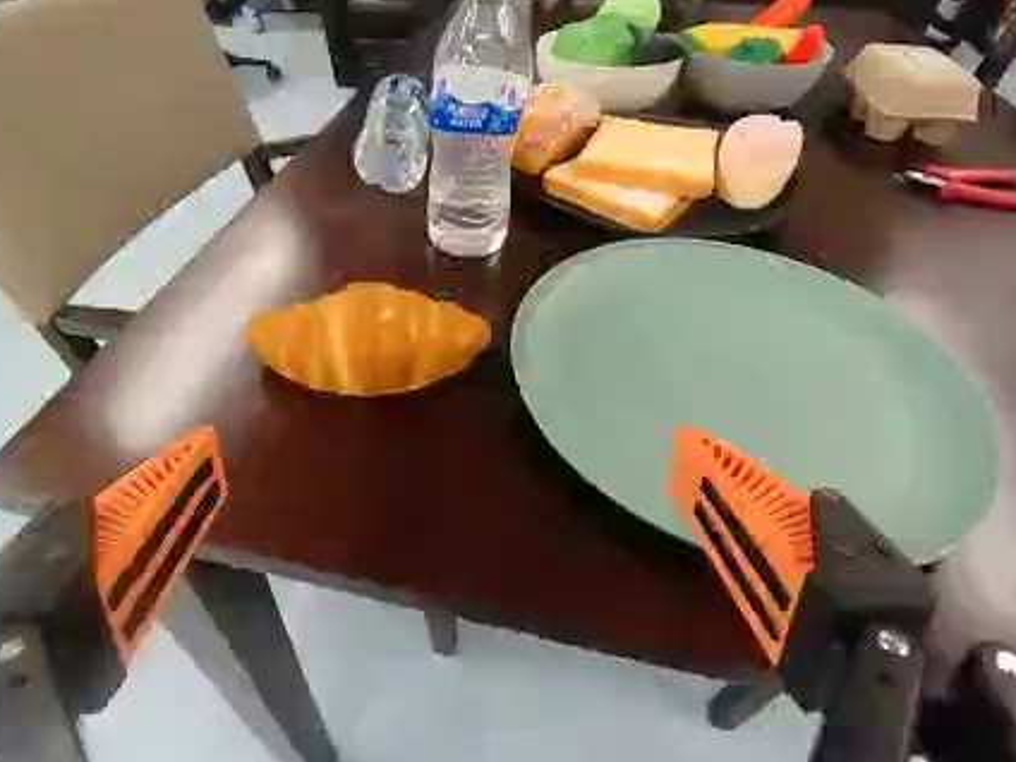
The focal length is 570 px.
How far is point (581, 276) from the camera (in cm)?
39.2
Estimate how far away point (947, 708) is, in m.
0.101
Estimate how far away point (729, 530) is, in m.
0.146
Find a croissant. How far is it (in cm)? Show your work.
Pixel: (367, 339)
Edges: (248, 340), (487, 340)
Span in pixels = 487 − 248 = 239 px
True span ≈ 14.0 cm
Depth = focal length × true span / span in pixels = 570 × 14.0 / 239 = 33.4 cm
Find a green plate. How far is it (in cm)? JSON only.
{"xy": [645, 339], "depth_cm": 35.6}
